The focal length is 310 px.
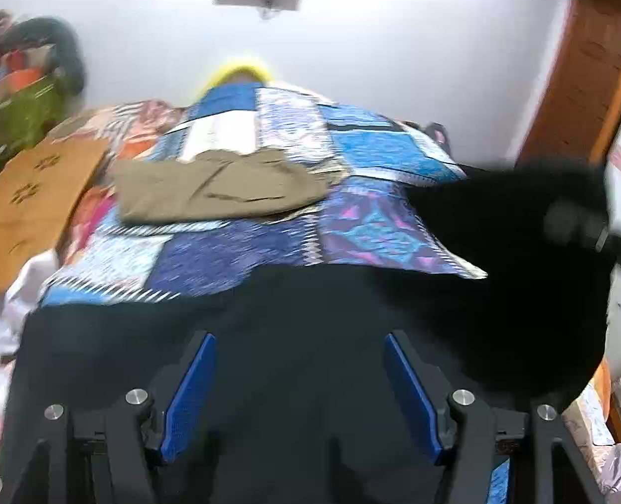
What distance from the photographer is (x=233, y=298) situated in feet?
0.840

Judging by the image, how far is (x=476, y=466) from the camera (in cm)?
4.6

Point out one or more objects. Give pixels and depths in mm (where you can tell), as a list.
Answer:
- patchwork bed (225, 256): 354 mm
- flat cardboard sheet (25, 206)
- green basket (19, 121)

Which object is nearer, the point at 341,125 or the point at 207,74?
the point at 341,125

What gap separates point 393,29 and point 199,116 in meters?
1.305

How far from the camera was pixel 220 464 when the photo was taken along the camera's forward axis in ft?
0.492

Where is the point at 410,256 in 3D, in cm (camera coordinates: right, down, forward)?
(12.8, 0.6, 37.6)

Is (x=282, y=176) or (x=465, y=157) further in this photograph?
(x=465, y=157)

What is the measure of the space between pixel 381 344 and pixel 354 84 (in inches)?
64.95

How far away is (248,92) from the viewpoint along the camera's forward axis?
0.734 metres

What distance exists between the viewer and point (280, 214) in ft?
1.518

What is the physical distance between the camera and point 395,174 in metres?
0.523

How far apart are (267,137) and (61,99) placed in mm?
1365

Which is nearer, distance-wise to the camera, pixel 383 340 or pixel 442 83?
pixel 383 340

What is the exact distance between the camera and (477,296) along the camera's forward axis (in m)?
0.283

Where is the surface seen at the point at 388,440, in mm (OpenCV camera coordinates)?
(54, 128, 175)

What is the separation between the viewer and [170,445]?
58 millimetres

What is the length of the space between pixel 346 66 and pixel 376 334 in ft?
5.283
